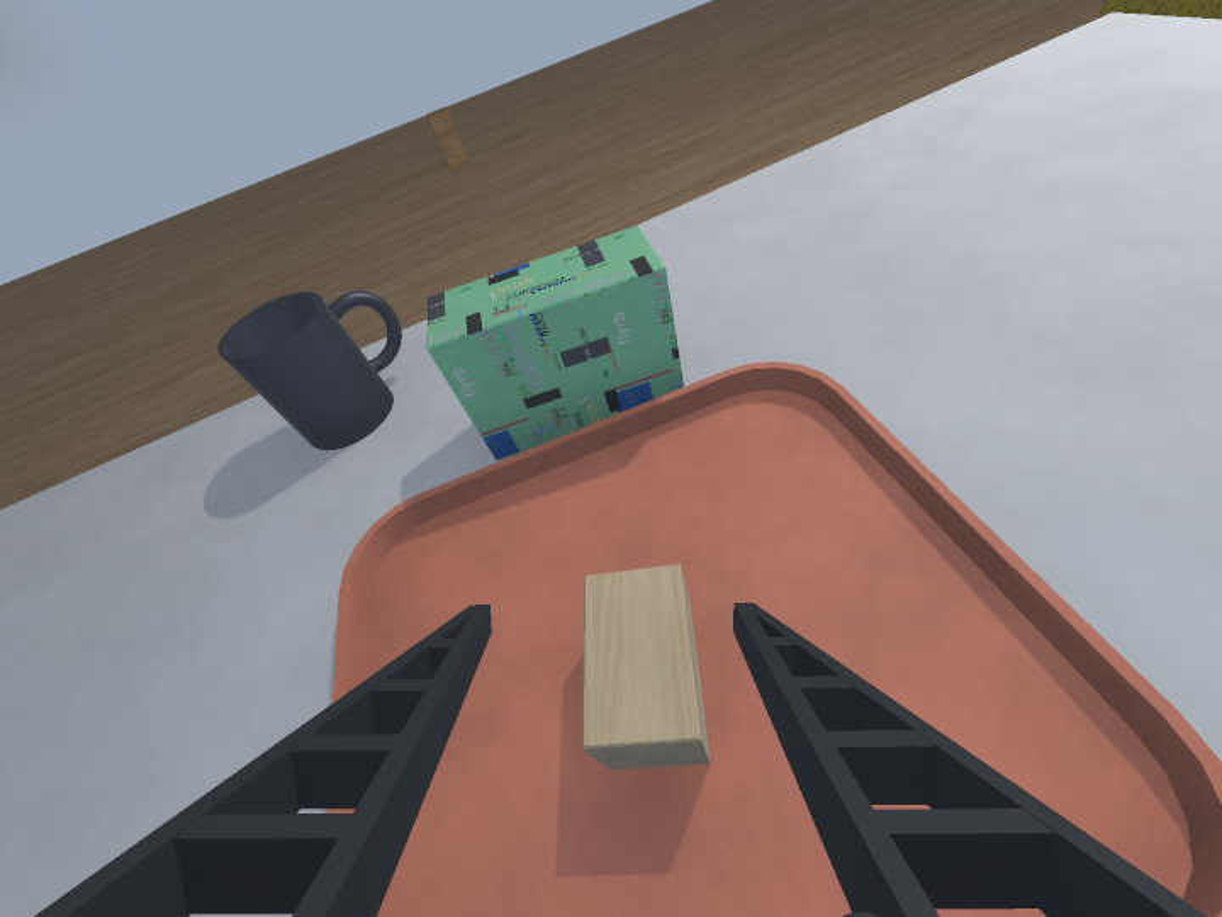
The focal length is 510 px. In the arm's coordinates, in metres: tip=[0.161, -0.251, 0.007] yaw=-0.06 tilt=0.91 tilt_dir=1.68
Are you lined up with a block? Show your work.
Block: pixel (642, 671)
Where the gripper would land if lowered vertically: (660, 704)
Gap right in the picture ≈ -0.005 m
Gap up in the picture ≈ 0.011 m
Picture right, in the arm's axes = (cos(yaw), sin(yaw)) = (cos(-0.06), sin(-0.06)) = (0.998, -0.060)
Picture up, in the arm's axes = (-sin(yaw), cos(yaw)) = (0.060, 0.998)
Move = gap right · picture right + gap up · picture up = -0.005 · (0.998, -0.060) + 0.011 · (0.060, 0.998) = (-0.004, 0.011) m
Target = tip + move = (0.161, -0.251) + (-0.004, 0.011) = (0.157, -0.240) m
Distance to move = √((-0.004)² + 0.011²) = 0.012 m
Lined up (within 0.02 m)? 0.012 < 0.02, so yes
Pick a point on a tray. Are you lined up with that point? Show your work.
Tray: pixel (791, 544)
Where the gripper would land if lowered vertically: (660, 704)
Gap right in the picture ≈ 0.061 m
Gap up in the picture ≈ 0.075 m
Picture right, in the arm's axes = (cos(yaw), sin(yaw)) = (cos(-0.06), sin(-0.06)) = (0.998, -0.060)
Picture up, in the arm's axes = (-sin(yaw), cos(yaw)) = (0.060, 0.998)
Move = gap right · picture right + gap up · picture up = 0.061 · (0.998, -0.060) + 0.075 · (0.060, 0.998) = (0.065, 0.071) m
Target = tip + move = (0.161, -0.251) + (0.065, 0.071) = (0.226, -0.180) m
Distance to move = √(0.065² + 0.071²) = 0.096 m
Lined up (within 0.02 m)? 0.096 ≥ 0.02, so no
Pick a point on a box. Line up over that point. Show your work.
Box: pixel (559, 342)
Where the gripper would land if lowered vertically: (660, 704)
Gap right in the picture ≈ -0.036 m
Gap up in the picture ≈ 0.170 m
Picture right, in the arm's axes = (cos(yaw), sin(yaw)) = (cos(-0.06), sin(-0.06)) = (0.998, -0.060)
Picture up, in the arm's axes = (-sin(yaw), cos(yaw)) = (0.060, 0.998)
Move = gap right · picture right + gap up · picture up = -0.036 · (0.998, -0.060) + 0.170 · (0.060, 0.998) = (-0.026, 0.172) m
Target = tip + move = (0.161, -0.251) + (-0.026, 0.172) = (0.135, -0.079) m
Distance to move = √((-0.026)² + 0.172²) = 0.174 m
Lined up before moving (within 0.02 m)? 0.174 ≥ 0.02, so no
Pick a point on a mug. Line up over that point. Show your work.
Mug: pixel (314, 365)
Where the gripper would land if lowered vertically: (660, 704)
Gap right in the picture ≈ -0.198 m
Gap up in the picture ≈ 0.204 m
Picture right, in the arm's axes = (cos(yaw), sin(yaw)) = (cos(-0.06), sin(-0.06)) = (0.998, -0.060)
Picture up, in the arm's axes = (-sin(yaw), cos(yaw)) = (0.060, 0.998)
Move = gap right · picture right + gap up · picture up = -0.198 · (0.998, -0.060) + 0.204 · (0.060, 0.998) = (-0.185, 0.215) m
Target = tip + move = (0.161, -0.251) + (-0.185, 0.215) = (-0.024, -0.036) m
Distance to move = √((-0.185)² + 0.215²) = 0.284 m
Lined up before moving (within 0.02 m)? 0.284 ≥ 0.02, so no
